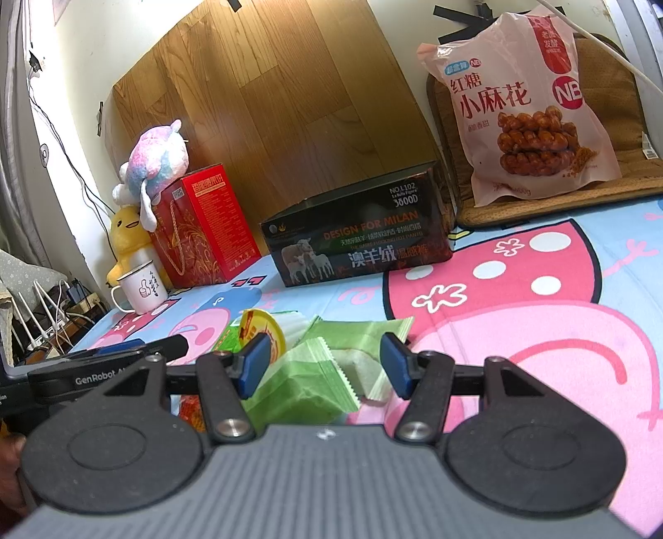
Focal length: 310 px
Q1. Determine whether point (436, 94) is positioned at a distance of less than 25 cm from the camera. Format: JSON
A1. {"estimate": false}

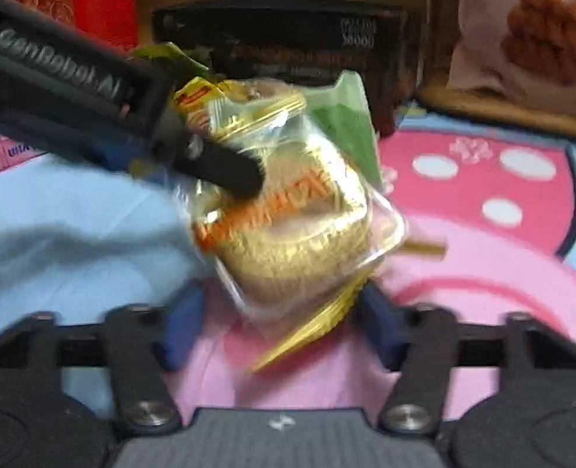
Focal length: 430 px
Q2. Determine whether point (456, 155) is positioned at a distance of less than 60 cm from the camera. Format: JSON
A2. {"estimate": true}

